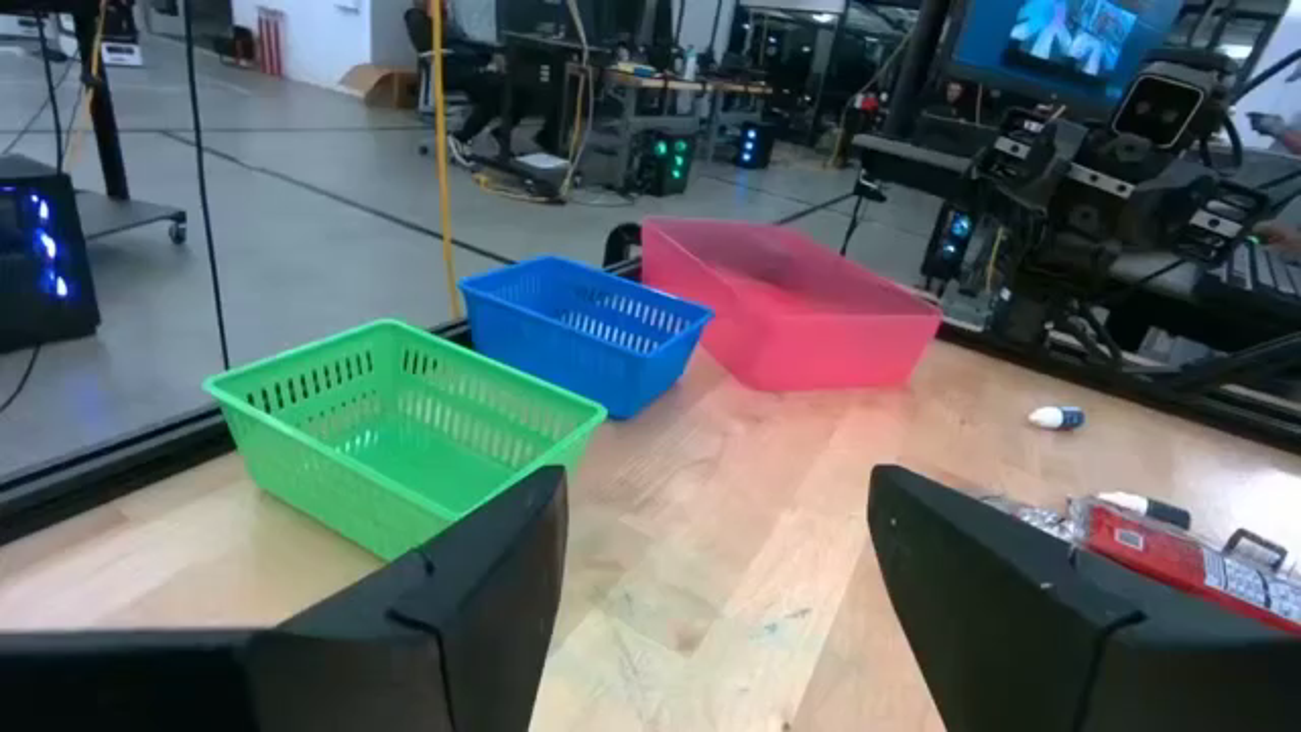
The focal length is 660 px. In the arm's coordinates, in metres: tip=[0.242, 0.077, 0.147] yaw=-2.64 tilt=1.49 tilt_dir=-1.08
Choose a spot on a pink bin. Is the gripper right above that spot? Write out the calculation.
Pink bin: pixel (820, 326)
Going straight down, the gripper lands: below the image
Offset right in the image ≈ 0.123 m
Offset up in the image ≈ 0.359 m
Image right, in the arm's axes = (cos(yaw), sin(yaw)) = (cos(-2.64), sin(-2.64)) = (-0.877, -0.481)
Image up, in the arm's axes = (-sin(yaw), cos(yaw)) = (0.481, -0.877)
Move = offset right × image right + offset up × image up = 0.123 × (-0.877, -0.481) + 0.359 × (0.481, -0.877) = (0.065, -0.374) m
Target = tip + move = (0.242, 0.077) + (0.065, -0.374) = (0.307, -0.297) m
Length of the move = √(0.065² + (-0.374)²) = 0.380 m
Lined up (within 0.02 m)? 0.380 ≥ 0.02, so no
